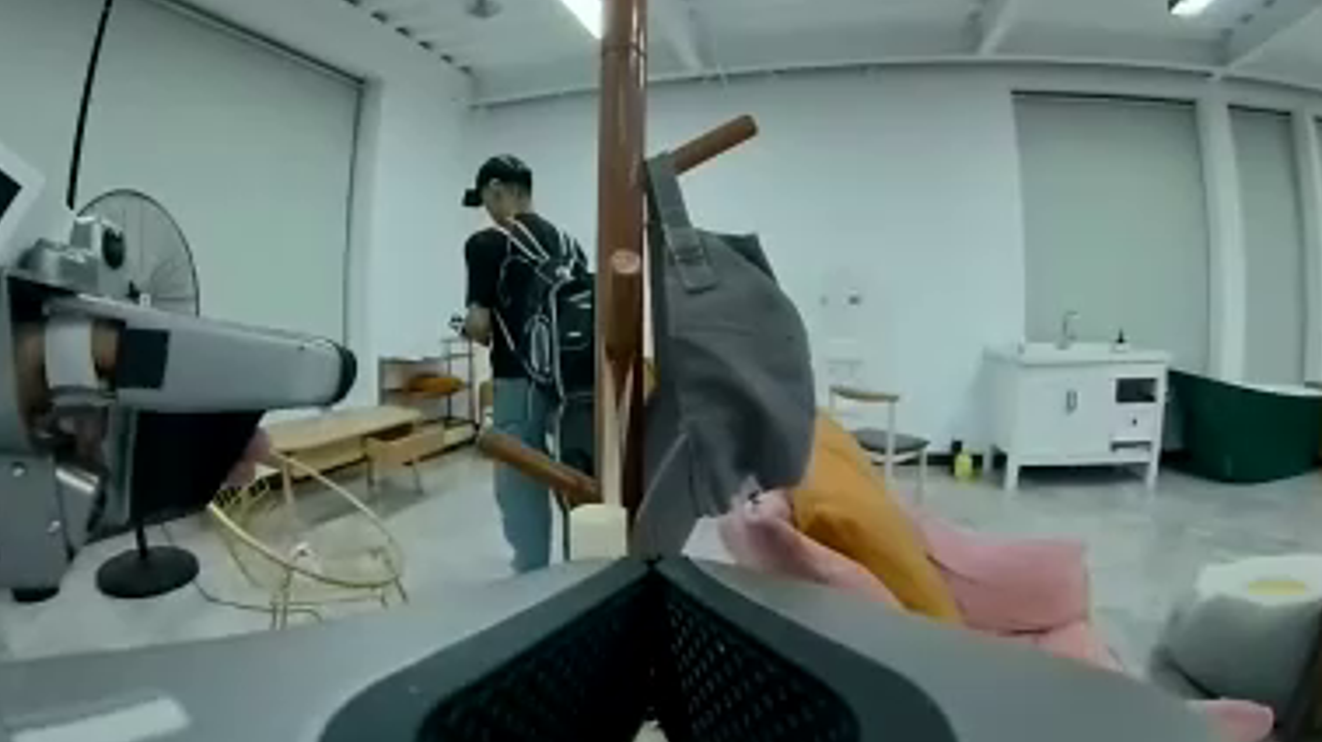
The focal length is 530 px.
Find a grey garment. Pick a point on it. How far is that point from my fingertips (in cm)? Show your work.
Where the fingertips would meet: at (631, 545), depth ~ 10.7 cm
Grey garment: at (736, 379), depth ~ 30.0 cm
Ahead = object depth - fingertip depth = 30.0 - 10.7 = 19.3 cm
Right of the fingertips ~ 4.9 cm
Down from the fingertips ~ -0.5 cm
Total distance = sqrt(ahead**2 + right**2 + down**2) = sqrt(19.3**2 + 4.9**2 + (-0.5)**2) = 19.9 cm
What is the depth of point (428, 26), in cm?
314.2
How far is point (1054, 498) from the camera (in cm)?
236.2
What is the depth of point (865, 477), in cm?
60.3
